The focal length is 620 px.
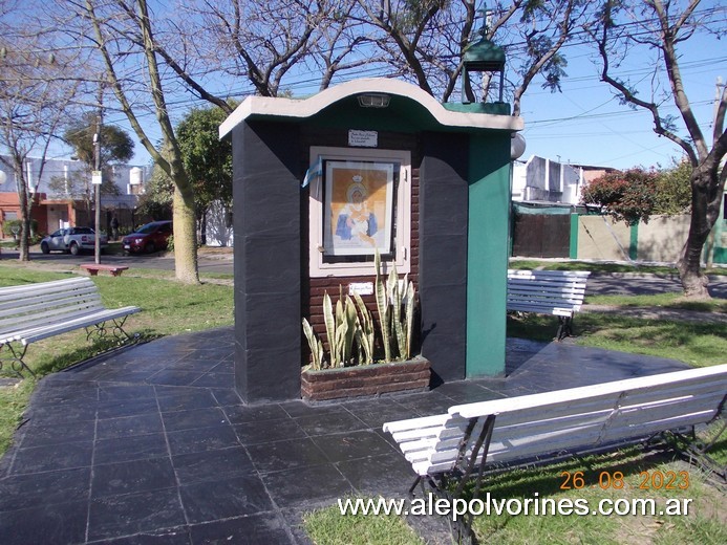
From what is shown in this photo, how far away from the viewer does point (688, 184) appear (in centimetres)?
2464

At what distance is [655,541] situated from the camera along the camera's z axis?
3.48 metres

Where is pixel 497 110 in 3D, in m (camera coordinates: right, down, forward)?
(1.37, -1.65, 6.38)

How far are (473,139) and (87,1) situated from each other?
9.32 metres

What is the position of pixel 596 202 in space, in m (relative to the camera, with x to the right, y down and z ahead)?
(9.62, -2.88, 25.81)

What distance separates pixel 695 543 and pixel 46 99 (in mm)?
12637

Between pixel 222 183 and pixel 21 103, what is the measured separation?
16005 mm

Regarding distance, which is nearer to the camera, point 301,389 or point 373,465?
point 373,465

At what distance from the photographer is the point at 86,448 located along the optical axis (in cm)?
459

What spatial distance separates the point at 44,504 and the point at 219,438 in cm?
135

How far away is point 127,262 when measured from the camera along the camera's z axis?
83.7ft

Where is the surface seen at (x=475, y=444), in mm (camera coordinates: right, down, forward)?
(605, 930, 3367)

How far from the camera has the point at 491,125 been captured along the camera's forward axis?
615 centimetres

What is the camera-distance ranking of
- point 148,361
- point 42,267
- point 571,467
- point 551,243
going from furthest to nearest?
point 551,243 > point 42,267 > point 148,361 > point 571,467

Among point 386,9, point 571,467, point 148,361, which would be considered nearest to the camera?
point 571,467

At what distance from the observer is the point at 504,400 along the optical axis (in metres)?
3.30

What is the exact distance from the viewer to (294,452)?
4.55m

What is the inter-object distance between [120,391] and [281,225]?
7.51ft

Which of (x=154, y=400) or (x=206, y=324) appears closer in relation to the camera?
(x=154, y=400)

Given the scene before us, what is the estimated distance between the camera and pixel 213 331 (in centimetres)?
914

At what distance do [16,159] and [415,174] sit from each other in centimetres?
2114

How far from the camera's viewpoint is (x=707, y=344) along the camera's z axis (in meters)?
8.83

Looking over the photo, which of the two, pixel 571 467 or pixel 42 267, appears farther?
pixel 42 267
